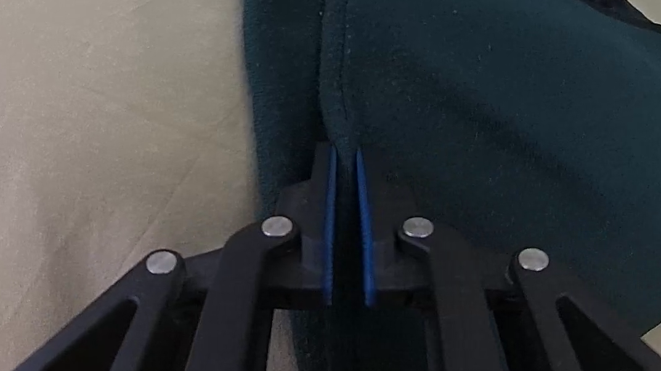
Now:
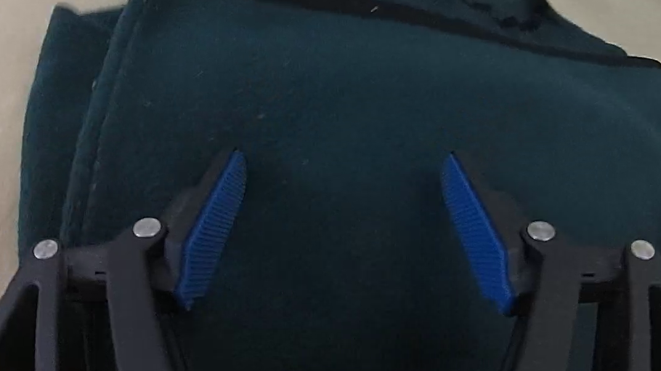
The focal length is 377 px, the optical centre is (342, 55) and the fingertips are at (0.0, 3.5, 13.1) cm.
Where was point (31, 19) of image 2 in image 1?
out of view
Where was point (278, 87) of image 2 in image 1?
[457, 20]
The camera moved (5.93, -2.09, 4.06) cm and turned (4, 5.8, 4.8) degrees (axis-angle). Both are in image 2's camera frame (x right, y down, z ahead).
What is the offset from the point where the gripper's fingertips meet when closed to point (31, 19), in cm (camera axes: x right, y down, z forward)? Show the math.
In image 1: out of view, so can't triangulate
Depth ≈ 13.7 cm
Right of the camera ≈ -15.1 cm
Down from the camera ≈ -1.8 cm
Offset = (right, down, depth) - fingertips = (-15.1, -1.8, 13.7) - (0.0, 3.5, 13.1) = (-15.1, -5.3, 0.6) cm
Is that point where the fingertips would close? no
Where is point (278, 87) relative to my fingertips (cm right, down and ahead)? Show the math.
In image 1: (457, 20)
Lens distortion: small
Without the rotation = (457, 20) rotated by (-4, -5.8, -4.8) degrees = (414, 39)
Disparity in x = 414 - 278 = 136 px
Pixels from centre = 414 - 342 = 72 px
Depth = (focal length · move right - pixels from centre · move ahead) / disparity = (377 · 5.93 - 72 · 4.06) / 136 = (2235.61 - 292.32) / 136 = 1943.29 / 136 = 14.3 cm
Right of the camera = (x - centre x) · depth / focal length = (278 - 342) · 14.3 / 377 = -2.4 cm
Down from the camera = (y - centre y) · depth / focal length = (87 - 55) · 14.3 / 377 = 1.2 cm
Offset = (right, down, depth) - fingertips = (-2.4, 1.2, 14.3) - (0.0, 3.5, 13.1) = (-2.4, -2.3, 1.2) cm
Is that point where the fingertips would close? no
